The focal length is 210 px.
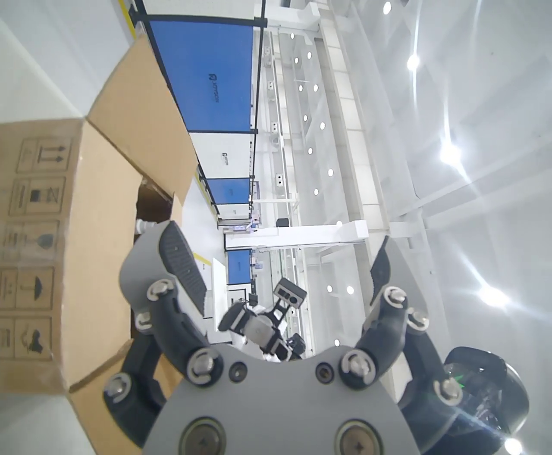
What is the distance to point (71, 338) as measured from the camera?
5.97 inches

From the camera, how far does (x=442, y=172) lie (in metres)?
3.773

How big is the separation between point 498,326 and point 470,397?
4489 mm

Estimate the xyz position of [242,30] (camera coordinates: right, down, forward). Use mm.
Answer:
(-363, -1790, 1783)

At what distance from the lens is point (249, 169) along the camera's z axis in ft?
12.777

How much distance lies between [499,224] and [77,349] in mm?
4692

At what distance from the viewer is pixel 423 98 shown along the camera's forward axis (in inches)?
152.43

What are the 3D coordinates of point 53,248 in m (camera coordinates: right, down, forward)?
(-0.181, 0.017, 0.152)

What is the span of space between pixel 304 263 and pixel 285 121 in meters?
4.852

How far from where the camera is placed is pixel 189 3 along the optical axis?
61.65 inches

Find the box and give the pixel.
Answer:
(42,216)

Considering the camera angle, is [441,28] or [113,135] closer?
[113,135]

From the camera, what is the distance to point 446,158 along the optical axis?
3.688 metres

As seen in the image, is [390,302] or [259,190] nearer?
[390,302]

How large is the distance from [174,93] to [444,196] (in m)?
4.720

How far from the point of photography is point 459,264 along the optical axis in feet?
12.152

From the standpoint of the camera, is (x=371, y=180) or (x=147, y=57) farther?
(x=371, y=180)

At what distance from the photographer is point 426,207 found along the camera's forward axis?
13.741ft
